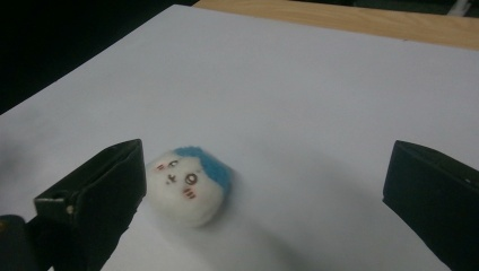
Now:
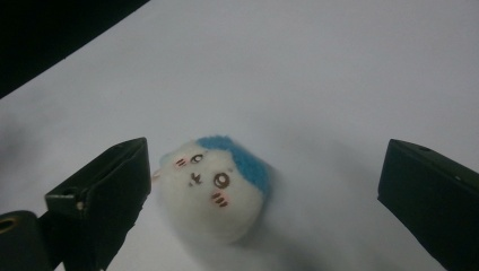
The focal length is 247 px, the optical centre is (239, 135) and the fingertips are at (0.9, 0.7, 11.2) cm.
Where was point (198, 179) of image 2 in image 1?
[174, 178]
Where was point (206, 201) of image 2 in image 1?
[179, 194]
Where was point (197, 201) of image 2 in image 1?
[172, 195]
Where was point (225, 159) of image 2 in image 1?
[194, 163]
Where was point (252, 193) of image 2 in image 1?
[214, 188]
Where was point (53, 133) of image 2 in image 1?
[48, 149]
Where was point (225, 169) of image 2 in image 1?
[194, 171]
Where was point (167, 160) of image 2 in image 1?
[150, 166]
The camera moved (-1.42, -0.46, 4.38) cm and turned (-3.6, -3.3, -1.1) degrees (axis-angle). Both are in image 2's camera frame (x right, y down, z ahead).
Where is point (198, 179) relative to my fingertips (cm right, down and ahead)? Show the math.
Match in image 1: (174, 178)
Lens distortion: small
With the camera's turn undone = (174, 178) rotated by (3.6, 3.3, 1.1) degrees = (189, 161)
Parallax in y = 161 − 179 = -18 px
Pixels from centre = 161 − 135 = 26 px
Depth = (focal length × move down − pixels from centre × move ahead) / parallax = (247 × (-0.46) − 26 × 4.38) / (-18) = (-113.62 − 113.88) / (-18) = -227.5 / (-18) = 12.6 cm
Right of the camera = (x − centre x) × depth / focal length = (198 − 239) × 12.6 / 247 = -2.1 cm
Down from the camera = (y − centre y) × depth / focal length = (179 − 135) × 12.6 / 247 = 2.2 cm
Offset = (right, down, depth) − fingertips = (-2.1, 2.2, 12.6) − (0.9, 0.7, 11.2) = (-3.0, 1.5, 1.4) cm
If I closed now, would that point be between the fingertips? no
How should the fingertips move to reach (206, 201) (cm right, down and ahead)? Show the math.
Match in image 1: (179, 194)
Lens distortion: small
With the camera's turn undone = (179, 194) rotated by (3.6, 3.3, 1.1) degrees = (194, 176)
Parallax in y = 176 − 201 = -25 px
Pixels from centre = 176 − 135 = 41 px
Depth = (focal length × move down − pixels from centre × move ahead) / parallax = (247 × (-0.46) − 41 × 4.38) / (-25) = (-113.62 − 179.58) / (-25) = -293.2 / (-25) = 11.7 cm
Right of the camera = (x − centre x) × depth / focal length = (206 − 239) × 11.7 / 247 = -1.6 cm
Down from the camera = (y − centre y) × depth / focal length = (201 − 135) × 11.7 / 247 = 3.1 cm
Offset = (right, down, depth) − fingertips = (-1.6, 3.1, 11.7) − (0.9, 0.7, 11.2) = (-2.5, 2.4, 0.5) cm
If I closed now, would that point be between the fingertips? no
